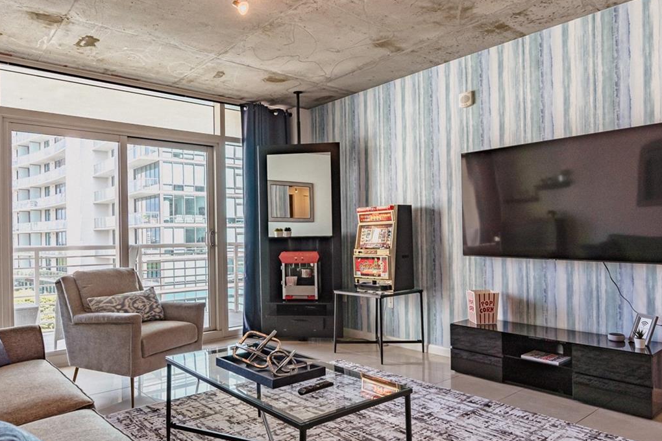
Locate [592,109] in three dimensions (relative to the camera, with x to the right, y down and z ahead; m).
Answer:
(1.80, -0.76, 3.58)

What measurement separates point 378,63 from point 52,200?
3.09m

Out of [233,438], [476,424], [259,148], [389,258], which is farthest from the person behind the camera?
[259,148]

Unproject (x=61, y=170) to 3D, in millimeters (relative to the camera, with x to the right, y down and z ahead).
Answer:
(-2383, -436, 4335)

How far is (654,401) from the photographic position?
2912 mm

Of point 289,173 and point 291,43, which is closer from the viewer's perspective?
point 291,43

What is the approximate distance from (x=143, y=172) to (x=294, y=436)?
3.18 metres

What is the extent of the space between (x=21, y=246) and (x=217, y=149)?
6.92ft

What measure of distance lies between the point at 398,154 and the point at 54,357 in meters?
3.61

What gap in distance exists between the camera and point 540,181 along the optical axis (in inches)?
144

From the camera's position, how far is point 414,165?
477 centimetres

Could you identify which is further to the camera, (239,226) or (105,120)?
(239,226)

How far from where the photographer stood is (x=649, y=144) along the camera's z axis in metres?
3.12

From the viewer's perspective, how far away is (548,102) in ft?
12.5

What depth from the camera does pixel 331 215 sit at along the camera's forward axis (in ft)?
16.9

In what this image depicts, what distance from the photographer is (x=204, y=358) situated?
2645 millimetres

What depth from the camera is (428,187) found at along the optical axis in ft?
15.2

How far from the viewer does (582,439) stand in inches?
104

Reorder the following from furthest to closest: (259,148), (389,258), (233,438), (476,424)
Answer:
(259,148) > (389,258) > (476,424) > (233,438)

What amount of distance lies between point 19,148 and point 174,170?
4.57 ft

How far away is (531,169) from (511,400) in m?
1.63

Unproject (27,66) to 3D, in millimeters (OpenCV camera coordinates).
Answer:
(-2539, -1285, 4119)
